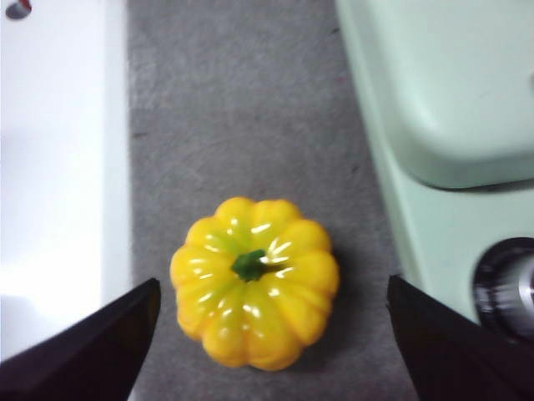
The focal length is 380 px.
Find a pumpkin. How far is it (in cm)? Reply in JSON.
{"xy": [254, 280], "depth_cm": 16.3}
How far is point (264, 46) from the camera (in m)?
0.272
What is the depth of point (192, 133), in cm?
25.0
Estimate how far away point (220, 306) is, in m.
0.156
